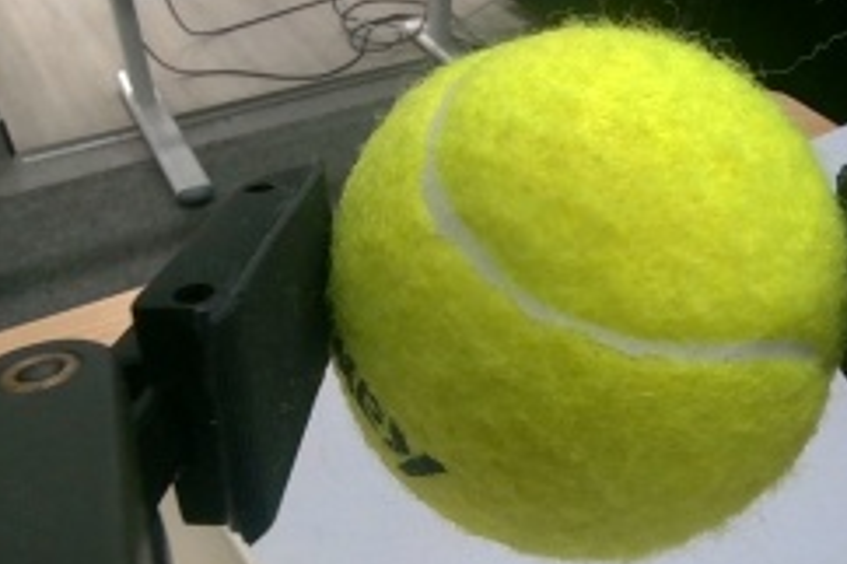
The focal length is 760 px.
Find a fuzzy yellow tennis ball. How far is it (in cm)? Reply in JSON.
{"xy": [589, 246], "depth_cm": 6.3}
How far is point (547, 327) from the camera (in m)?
0.06
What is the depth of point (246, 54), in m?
1.97
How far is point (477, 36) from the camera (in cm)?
217.1
